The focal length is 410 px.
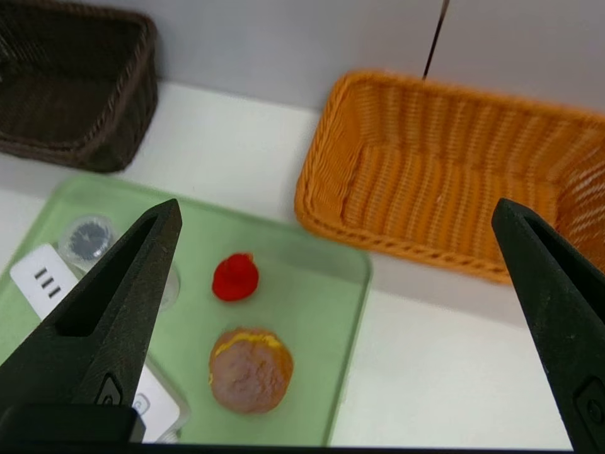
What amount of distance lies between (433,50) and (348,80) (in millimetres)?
88

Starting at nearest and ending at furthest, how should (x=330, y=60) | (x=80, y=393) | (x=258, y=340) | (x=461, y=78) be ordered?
1. (x=80, y=393)
2. (x=258, y=340)
3. (x=461, y=78)
4. (x=330, y=60)

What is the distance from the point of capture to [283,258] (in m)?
0.440

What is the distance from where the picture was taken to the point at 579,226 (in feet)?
1.332

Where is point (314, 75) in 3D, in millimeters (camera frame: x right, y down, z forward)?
(14, -174, 473)

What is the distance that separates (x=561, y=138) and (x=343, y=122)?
222 mm

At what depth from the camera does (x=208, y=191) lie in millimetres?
484

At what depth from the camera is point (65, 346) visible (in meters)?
0.070

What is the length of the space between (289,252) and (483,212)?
0.706 feet

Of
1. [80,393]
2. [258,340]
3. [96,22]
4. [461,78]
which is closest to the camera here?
[80,393]

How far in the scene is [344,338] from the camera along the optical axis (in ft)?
1.311

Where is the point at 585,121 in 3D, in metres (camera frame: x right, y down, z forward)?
(0.275, -0.103, 0.396)

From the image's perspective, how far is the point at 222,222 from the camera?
0.462 meters

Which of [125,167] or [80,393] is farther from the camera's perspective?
[125,167]

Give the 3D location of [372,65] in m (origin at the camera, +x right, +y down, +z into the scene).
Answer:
(0.074, -0.172, 0.434)

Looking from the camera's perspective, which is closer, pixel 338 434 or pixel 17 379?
pixel 17 379

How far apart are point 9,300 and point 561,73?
1.963 ft

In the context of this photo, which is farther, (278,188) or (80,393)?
(278,188)

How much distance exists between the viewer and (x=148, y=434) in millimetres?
342

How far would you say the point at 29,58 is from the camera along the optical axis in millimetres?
555

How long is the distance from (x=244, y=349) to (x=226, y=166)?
0.239m

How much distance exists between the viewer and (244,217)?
0.460m

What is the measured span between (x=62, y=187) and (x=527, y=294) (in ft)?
1.727
